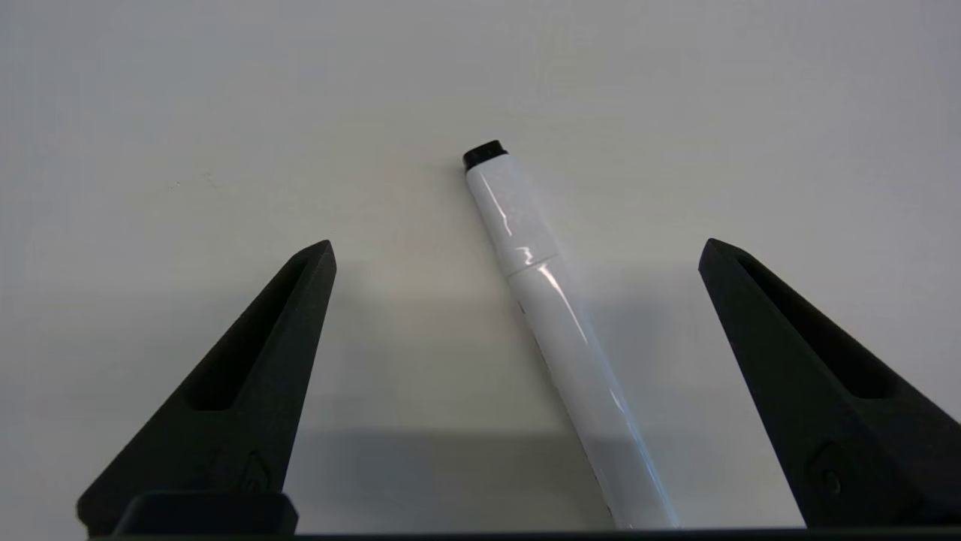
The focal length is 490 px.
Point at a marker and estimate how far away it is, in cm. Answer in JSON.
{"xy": [555, 331], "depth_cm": 13.3}
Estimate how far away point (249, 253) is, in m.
0.141
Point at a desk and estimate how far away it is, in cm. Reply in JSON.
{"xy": [149, 113], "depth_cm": 14.4}
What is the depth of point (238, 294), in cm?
14.0
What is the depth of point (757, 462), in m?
0.141
